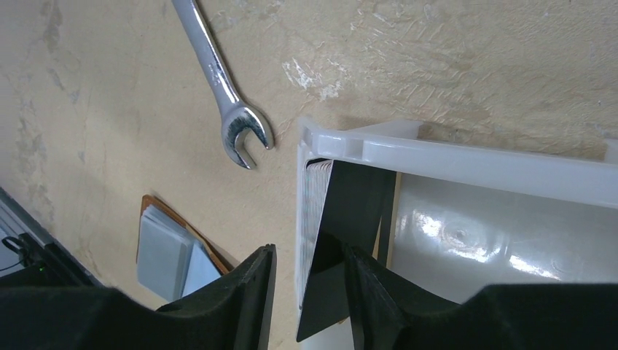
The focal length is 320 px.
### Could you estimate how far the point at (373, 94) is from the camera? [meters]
0.185 m

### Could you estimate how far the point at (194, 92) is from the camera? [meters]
0.258 m

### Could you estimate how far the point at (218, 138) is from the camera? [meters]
0.256 m

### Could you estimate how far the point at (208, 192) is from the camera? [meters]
0.279 m

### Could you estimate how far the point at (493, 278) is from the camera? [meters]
0.174 m

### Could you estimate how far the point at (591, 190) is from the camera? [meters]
0.081 m

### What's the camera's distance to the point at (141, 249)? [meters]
0.322 m

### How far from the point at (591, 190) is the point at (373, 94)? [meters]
0.122 m

